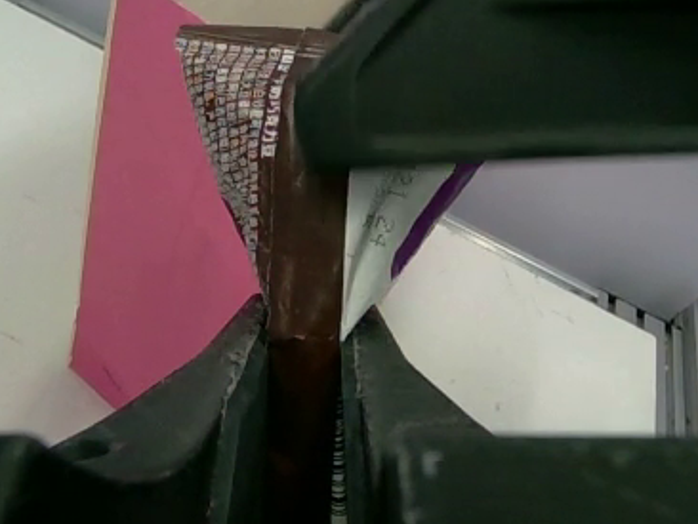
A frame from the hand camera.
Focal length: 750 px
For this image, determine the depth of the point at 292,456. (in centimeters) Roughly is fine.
12cm
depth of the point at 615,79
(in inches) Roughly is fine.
4in
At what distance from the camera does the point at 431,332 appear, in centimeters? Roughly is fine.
56cm
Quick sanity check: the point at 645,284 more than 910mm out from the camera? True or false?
False
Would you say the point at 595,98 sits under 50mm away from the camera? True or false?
False
